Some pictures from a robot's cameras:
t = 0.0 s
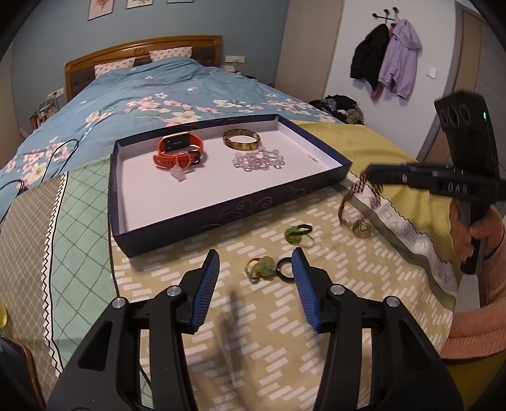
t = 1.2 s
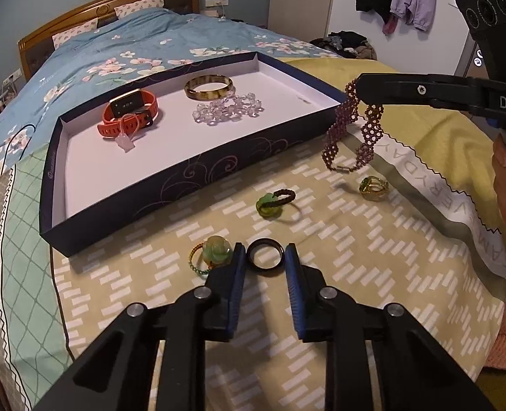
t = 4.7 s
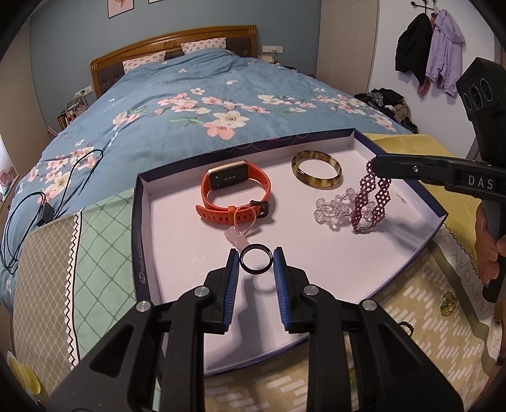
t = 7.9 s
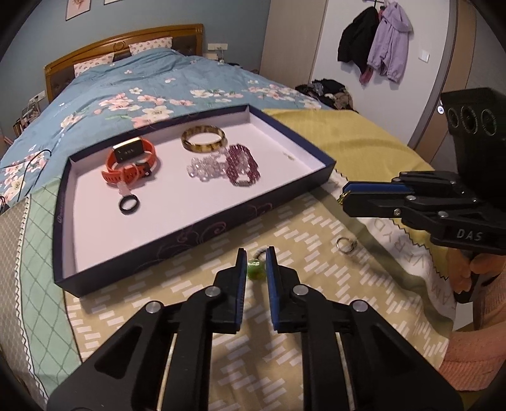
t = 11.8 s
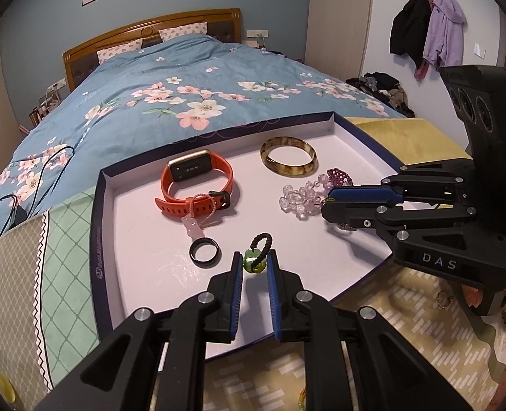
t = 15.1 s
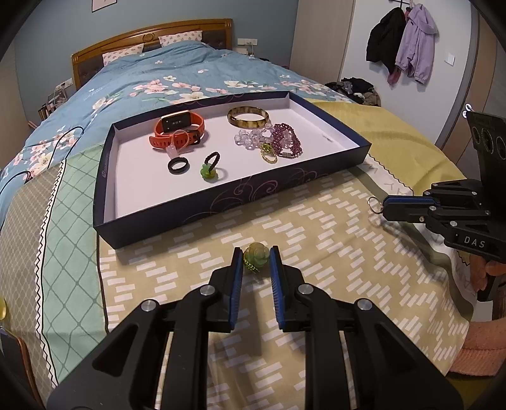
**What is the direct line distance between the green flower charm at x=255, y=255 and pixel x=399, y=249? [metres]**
0.141m

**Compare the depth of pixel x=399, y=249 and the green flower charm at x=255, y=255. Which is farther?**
Pixel x=399, y=249

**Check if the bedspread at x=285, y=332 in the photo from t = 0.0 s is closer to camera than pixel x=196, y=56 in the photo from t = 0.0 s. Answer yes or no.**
Yes

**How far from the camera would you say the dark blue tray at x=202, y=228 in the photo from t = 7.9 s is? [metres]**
0.140m

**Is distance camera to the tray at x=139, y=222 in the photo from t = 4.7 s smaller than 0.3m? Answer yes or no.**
Yes

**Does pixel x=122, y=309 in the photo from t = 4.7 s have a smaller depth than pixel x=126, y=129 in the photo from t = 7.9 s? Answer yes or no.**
Yes

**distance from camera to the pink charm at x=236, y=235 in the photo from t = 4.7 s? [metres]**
0.160m

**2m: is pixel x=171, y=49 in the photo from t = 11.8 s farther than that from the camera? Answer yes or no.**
No

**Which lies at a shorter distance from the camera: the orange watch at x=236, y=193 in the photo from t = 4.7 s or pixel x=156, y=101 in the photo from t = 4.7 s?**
The orange watch at x=236, y=193 in the photo from t = 4.7 s

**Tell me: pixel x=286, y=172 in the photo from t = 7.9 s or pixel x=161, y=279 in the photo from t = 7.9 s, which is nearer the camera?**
Pixel x=161, y=279 in the photo from t = 7.9 s

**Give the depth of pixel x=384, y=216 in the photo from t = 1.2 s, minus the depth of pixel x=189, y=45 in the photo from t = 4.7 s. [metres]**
-1.163m

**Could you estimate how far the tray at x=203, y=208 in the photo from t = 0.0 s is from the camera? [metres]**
0.153m

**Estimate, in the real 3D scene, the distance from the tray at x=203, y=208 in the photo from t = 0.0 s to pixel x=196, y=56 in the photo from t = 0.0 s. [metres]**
2.192m

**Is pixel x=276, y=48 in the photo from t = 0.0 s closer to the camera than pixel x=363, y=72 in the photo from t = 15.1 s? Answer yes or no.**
No

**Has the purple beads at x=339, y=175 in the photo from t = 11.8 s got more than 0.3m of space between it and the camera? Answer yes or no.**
No

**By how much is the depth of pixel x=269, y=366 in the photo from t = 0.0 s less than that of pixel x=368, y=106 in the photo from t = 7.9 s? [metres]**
1.219m

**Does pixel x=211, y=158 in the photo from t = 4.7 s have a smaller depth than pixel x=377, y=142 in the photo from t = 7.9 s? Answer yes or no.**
Yes

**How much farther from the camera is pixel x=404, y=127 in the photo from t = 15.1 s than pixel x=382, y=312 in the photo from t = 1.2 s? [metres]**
0.307m

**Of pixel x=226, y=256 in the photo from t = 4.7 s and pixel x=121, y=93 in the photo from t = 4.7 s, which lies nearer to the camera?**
Pixel x=226, y=256 in the photo from t = 4.7 s

